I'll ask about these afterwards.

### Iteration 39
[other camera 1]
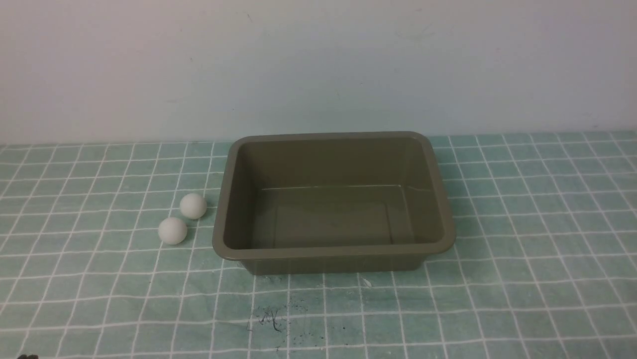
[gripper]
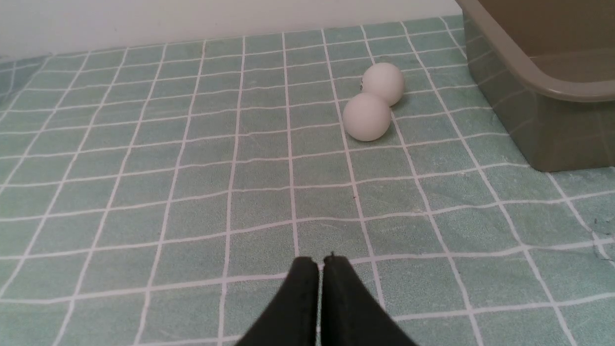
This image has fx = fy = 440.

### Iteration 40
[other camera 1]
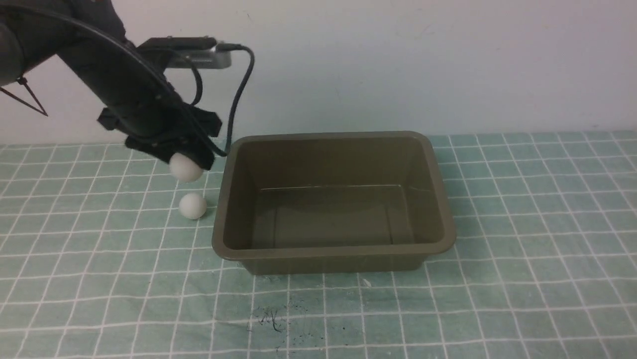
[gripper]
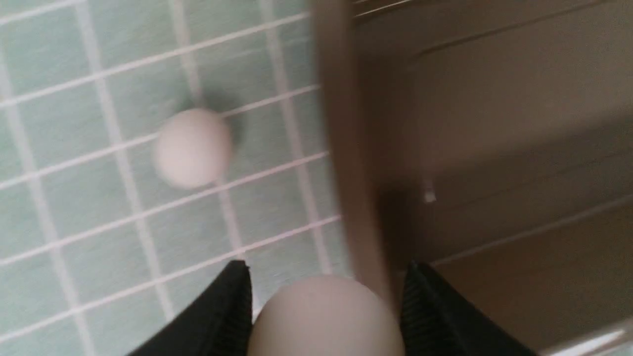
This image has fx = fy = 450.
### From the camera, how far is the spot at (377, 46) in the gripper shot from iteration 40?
It's 0.265 m away.

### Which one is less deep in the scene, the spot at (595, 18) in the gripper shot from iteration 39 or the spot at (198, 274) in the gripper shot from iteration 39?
The closer one is the spot at (198, 274) in the gripper shot from iteration 39.

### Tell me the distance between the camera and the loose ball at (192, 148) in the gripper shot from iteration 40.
0.230 m or so.

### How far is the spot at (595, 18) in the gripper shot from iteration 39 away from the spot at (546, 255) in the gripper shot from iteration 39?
Around 0.286 m, point to point.

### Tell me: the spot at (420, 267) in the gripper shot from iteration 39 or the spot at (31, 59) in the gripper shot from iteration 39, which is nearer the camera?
The spot at (420, 267) in the gripper shot from iteration 39 is closest.

